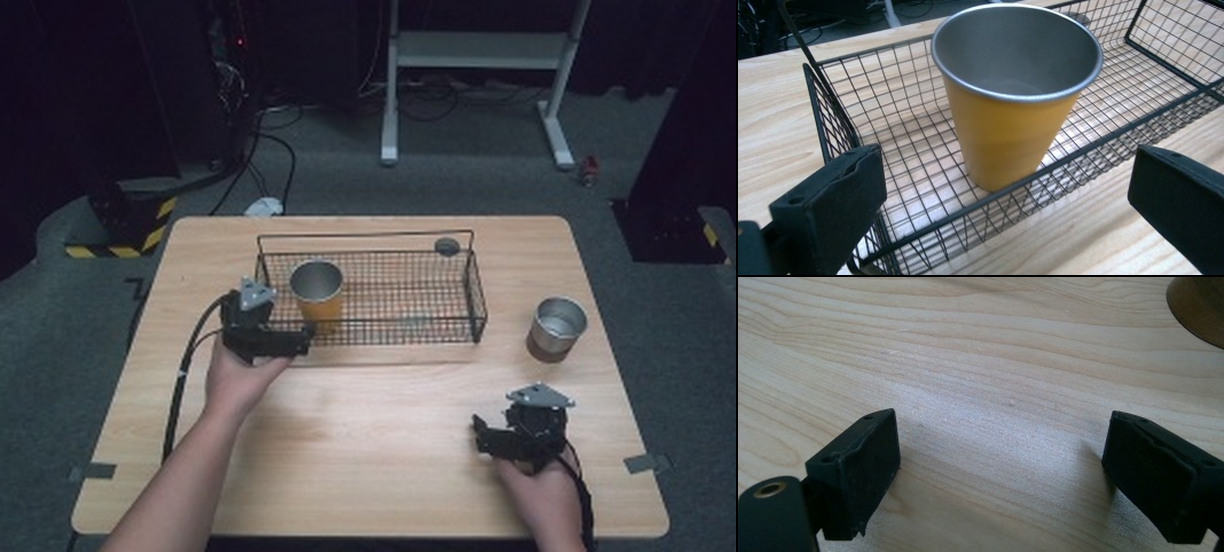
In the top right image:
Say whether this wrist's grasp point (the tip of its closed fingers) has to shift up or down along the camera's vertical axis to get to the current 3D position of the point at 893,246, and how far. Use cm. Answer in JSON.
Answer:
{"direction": "down", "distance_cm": 3.5}

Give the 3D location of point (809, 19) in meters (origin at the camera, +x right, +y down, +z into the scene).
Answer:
(-1.061, -0.729, 1.526)

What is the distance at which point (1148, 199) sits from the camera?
77 millimetres

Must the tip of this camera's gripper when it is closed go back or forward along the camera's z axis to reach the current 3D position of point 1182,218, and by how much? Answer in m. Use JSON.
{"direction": "back", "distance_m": 0.047}

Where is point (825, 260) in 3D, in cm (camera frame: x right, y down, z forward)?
(-3.7, 2.9, 5.8)

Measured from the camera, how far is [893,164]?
210mm

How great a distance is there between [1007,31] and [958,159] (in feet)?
0.360

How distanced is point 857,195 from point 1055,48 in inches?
5.47

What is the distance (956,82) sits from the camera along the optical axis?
0.105 m

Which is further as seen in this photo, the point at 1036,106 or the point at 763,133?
the point at 763,133

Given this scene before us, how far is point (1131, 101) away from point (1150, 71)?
0.227 feet

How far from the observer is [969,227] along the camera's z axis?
181 mm

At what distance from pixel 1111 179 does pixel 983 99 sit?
15.9 centimetres

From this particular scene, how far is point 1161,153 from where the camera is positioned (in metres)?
0.074

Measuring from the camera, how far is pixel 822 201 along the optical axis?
0.185 ft

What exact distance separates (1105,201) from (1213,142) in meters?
0.137

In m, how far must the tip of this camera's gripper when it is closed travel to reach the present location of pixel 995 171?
0.050

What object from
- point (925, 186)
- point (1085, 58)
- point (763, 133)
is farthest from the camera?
point (763, 133)

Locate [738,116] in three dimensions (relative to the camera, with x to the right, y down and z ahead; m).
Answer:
(-0.234, -0.021, 0.239)

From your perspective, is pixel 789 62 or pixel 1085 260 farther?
pixel 789 62

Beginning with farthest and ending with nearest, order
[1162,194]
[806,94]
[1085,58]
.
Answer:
[806,94] > [1085,58] > [1162,194]

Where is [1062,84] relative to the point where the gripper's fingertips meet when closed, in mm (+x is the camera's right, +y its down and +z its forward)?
(42, -41, 44)

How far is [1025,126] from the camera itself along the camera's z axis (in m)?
0.117

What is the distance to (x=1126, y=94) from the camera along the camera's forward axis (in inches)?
10.69

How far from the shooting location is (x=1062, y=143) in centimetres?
22.8

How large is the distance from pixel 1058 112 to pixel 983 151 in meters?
0.048

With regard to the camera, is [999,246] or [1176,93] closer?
[999,246]
